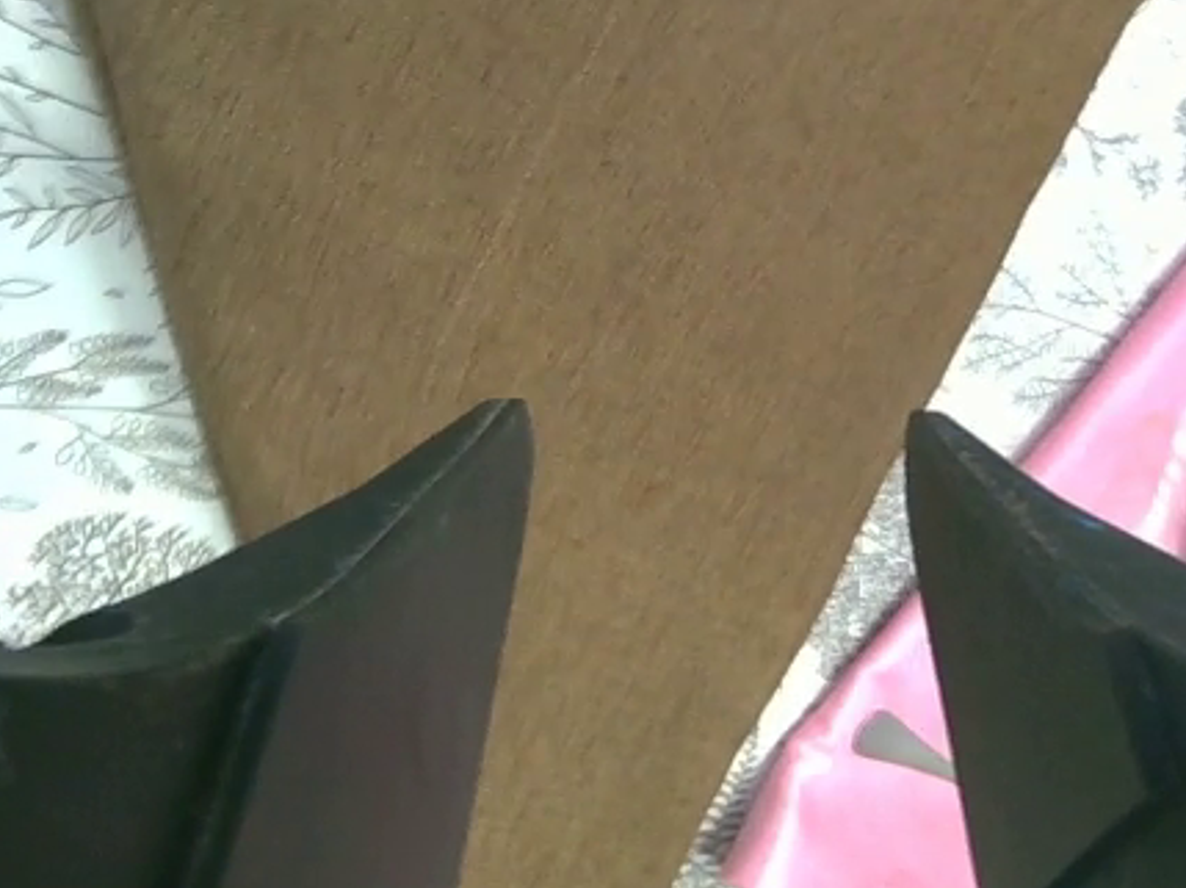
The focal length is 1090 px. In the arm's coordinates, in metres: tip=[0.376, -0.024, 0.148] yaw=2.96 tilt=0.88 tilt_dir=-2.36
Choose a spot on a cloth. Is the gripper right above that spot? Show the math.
Cloth: at (526, 81)
Where the gripper would land: (416, 291)
Offset right in the picture ≈ 0.027 m
Offset up in the picture ≈ 0.048 m
Picture right, in the arm's axes = (cos(yaw), sin(yaw)) = (cos(2.96), sin(2.96)) = (-0.984, 0.181)
Picture up, in the arm's axes = (-sin(yaw), cos(yaw)) = (-0.181, -0.984)
Move = offset right · picture right + offset up · picture up = 0.027 · (-0.984, 0.181) + 0.048 · (-0.181, -0.984) = (-0.035, -0.042) m
Goal = tip + move = (0.376, -0.024) + (-0.035, -0.042) = (0.341, -0.066) m
Distance to move = √((-0.035)² + (-0.042)²) = 0.055 m
Lined up (within 0.02 m)? 0.055 ≥ 0.02, so no
